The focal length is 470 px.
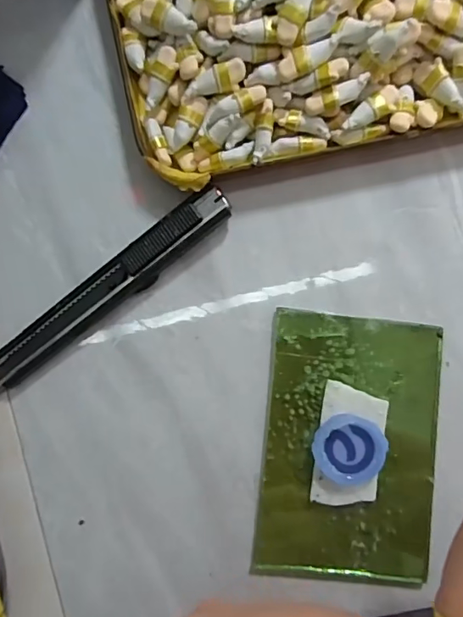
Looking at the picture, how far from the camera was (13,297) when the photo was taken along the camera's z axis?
20.1 cm

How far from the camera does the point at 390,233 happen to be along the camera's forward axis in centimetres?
19.5

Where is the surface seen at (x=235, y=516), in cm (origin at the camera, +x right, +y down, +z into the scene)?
(0.1, 8.8, 18.5)

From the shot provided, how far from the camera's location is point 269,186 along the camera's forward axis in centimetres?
20.0

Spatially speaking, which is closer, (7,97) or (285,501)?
(285,501)

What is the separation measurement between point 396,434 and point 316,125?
0.393 feet

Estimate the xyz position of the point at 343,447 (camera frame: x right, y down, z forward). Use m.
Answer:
(0.043, 0.056, 0.179)

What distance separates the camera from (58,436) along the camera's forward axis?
194mm

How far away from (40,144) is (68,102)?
0.067 ft

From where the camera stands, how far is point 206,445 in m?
0.190

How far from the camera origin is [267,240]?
19.9 centimetres

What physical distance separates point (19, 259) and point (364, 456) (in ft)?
0.533

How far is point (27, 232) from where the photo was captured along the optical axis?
20.5 cm

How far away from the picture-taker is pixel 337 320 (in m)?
0.190

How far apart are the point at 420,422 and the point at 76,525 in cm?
14.8

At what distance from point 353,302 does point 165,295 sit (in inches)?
3.00

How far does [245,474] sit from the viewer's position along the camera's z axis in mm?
187

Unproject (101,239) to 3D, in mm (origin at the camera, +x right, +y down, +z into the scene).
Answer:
(-55, -26, 203)

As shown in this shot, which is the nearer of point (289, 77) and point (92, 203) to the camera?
point (289, 77)

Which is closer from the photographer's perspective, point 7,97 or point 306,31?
point 306,31

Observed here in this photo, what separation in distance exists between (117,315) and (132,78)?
0.091 metres
